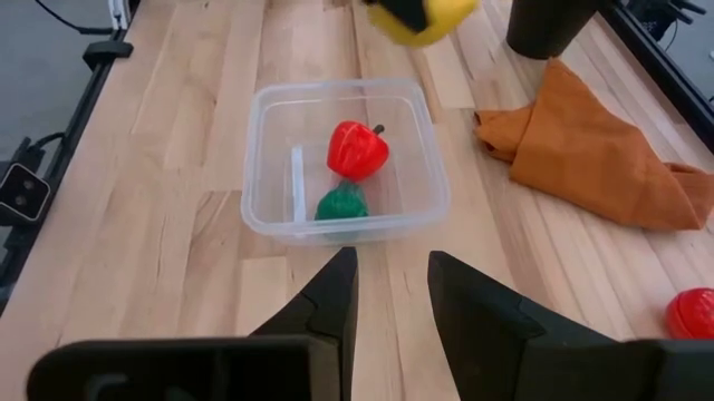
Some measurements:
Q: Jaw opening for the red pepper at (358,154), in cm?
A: 5.8
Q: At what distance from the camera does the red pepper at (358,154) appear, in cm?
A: 34.8
